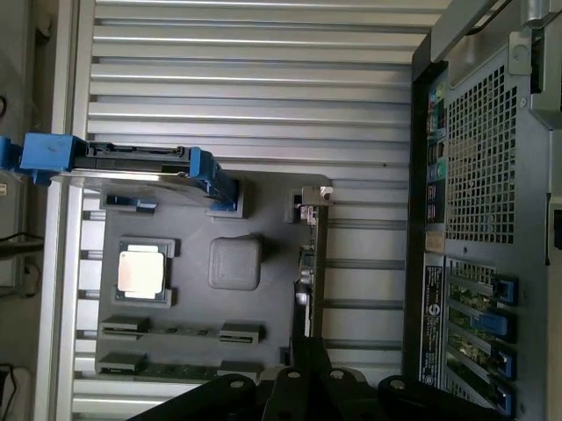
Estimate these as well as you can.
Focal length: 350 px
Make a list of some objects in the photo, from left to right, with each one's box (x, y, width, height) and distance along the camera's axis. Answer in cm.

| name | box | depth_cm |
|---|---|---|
| gray plastic tray | [96, 173, 232, 194] | 34.0 |
| gray plastic square block | [208, 236, 54, 55] | 19.6 |

